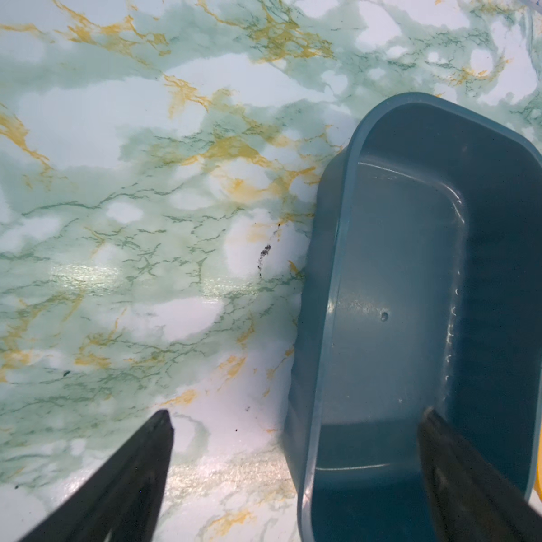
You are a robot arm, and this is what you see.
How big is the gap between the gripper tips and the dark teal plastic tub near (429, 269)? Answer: 0.19 metres
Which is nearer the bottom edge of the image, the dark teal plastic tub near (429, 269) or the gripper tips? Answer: the gripper tips
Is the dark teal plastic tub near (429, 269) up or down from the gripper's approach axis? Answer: down
